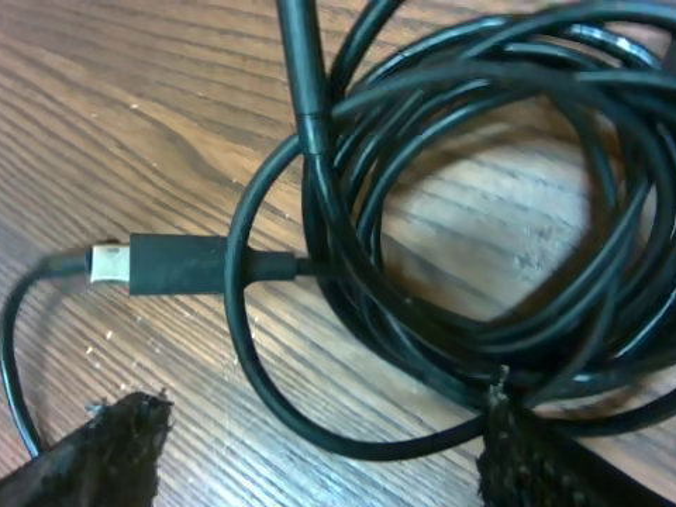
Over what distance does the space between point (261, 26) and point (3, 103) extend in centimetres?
12.4

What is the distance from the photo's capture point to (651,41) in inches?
5.04

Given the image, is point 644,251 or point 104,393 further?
point 104,393

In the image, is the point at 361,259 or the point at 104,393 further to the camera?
the point at 104,393

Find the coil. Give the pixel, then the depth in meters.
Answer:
(502, 211), 0.136 meters

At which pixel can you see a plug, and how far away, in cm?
(171, 264), 8.9 cm

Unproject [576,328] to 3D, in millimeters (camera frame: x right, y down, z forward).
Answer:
(60, 19, 115)

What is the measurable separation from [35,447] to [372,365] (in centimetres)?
13.6

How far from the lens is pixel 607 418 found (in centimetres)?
12.1

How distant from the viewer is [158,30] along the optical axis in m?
0.176

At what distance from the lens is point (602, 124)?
129mm

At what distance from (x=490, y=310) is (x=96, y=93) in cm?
17.0

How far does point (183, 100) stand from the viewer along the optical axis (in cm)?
16.9

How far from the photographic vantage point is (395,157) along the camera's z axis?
0.391ft

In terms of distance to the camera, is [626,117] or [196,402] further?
[196,402]

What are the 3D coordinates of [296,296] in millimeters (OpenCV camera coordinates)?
(-14, 14, 150)

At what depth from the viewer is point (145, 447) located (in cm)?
8.5

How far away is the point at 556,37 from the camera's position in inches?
4.16

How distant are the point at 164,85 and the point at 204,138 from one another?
3.0 cm
